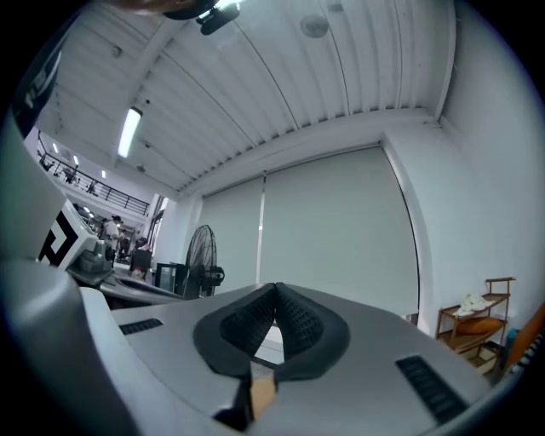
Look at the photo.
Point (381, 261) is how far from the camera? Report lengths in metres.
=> 1.04 m
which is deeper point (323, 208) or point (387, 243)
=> Point (323, 208)
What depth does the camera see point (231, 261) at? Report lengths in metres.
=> 1.92 m
